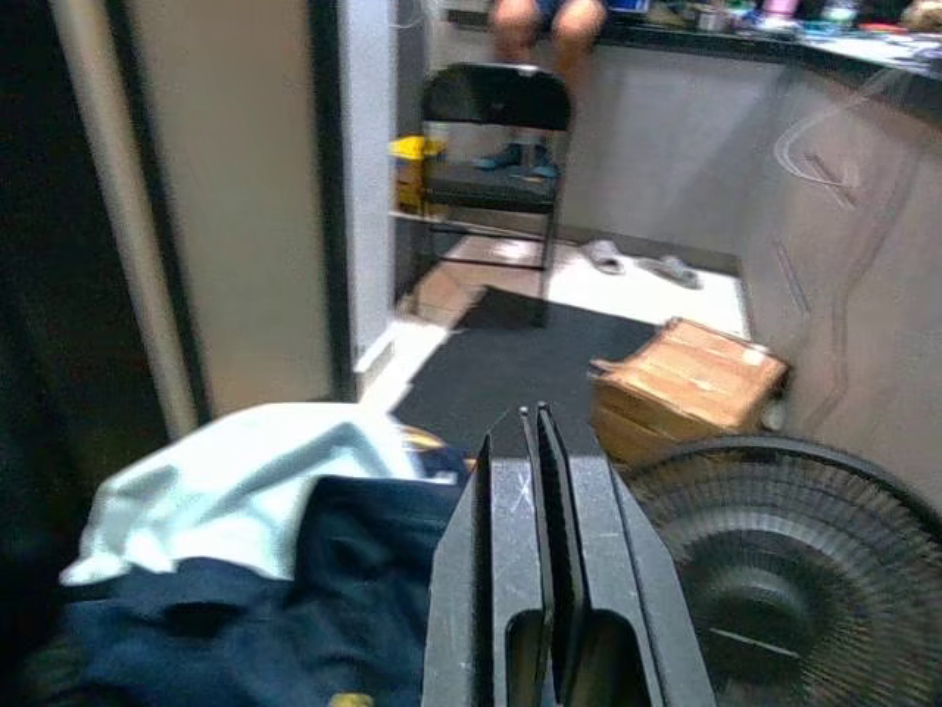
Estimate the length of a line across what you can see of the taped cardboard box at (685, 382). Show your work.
Real span ≈ 38.3 cm
Endpoints: (593, 409), (774, 357)
Apparent span = sqrt((774 - 593)^2 + (409 - 357)^2) = 188 px
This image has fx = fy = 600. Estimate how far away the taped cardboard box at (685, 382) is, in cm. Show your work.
Depth = focal length * real span / apparent span = 600 * 38.3 / 188 = 122.2 cm
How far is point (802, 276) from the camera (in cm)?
127.5
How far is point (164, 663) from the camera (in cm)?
28.5
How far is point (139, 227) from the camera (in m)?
0.870
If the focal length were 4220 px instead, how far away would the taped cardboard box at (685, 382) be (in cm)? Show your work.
Depth = focal length * real span / apparent span = 4220 * 38.3 / 188 = 859.7 cm
